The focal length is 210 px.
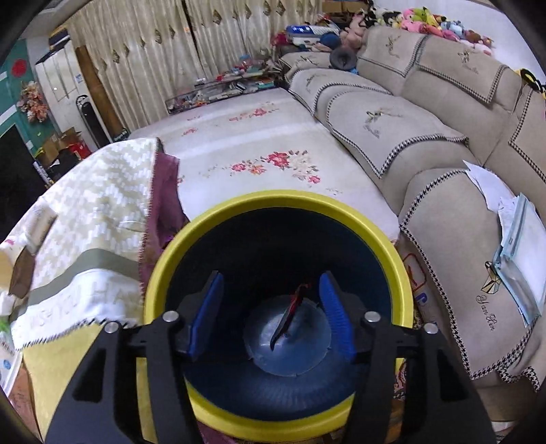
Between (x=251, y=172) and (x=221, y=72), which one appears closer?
(x=251, y=172)

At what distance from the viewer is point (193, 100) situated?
6.244 ft

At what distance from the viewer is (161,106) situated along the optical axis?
6.614ft

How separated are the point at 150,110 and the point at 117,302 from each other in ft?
8.987

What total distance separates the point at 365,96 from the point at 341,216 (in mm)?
1028

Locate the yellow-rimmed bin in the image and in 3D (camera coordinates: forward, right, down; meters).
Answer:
(273,200), at (0.218, 0.002, -0.025)

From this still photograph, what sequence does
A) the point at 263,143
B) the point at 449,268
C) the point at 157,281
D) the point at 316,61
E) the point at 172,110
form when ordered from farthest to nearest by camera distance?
1. the point at 172,110
2. the point at 316,61
3. the point at 263,143
4. the point at 449,268
5. the point at 157,281

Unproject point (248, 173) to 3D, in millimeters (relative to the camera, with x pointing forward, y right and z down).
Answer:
(1008, -111, -249)

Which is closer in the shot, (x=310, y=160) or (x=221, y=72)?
(x=310, y=160)

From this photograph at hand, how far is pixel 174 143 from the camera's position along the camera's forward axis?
1.392 meters

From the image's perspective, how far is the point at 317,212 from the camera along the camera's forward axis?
0.692ft

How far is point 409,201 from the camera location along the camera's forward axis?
0.593 m

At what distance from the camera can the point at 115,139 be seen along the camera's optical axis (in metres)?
1.846

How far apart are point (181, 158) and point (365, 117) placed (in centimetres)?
108.8

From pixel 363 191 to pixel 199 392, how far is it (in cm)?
89.0

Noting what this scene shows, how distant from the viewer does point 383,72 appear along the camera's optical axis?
1054 mm

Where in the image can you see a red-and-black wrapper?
(290,314)

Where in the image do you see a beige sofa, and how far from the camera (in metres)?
(426, 143), 0.568 metres

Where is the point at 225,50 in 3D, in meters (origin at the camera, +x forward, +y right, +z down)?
(1.810, -0.545, -2.071)

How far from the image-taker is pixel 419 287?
618 mm
